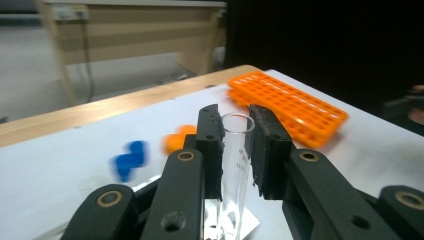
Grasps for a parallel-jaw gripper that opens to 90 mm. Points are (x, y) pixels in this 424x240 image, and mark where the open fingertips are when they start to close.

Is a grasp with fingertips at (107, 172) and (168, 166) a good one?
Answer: Yes

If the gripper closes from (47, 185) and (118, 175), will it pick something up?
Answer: No

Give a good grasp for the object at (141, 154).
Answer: [[117, 174], [159, 167]]

